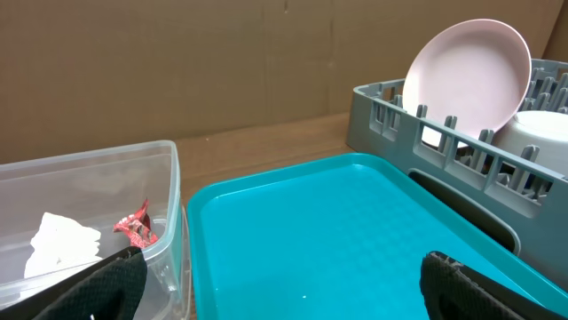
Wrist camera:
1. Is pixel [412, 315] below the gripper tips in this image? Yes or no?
yes
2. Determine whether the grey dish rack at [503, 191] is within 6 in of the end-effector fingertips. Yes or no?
no
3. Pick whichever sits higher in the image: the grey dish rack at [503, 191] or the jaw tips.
the grey dish rack at [503, 191]
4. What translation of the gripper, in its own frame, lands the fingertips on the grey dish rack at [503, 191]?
right 8.9 in, down 3.3 in, forward 7.1 in
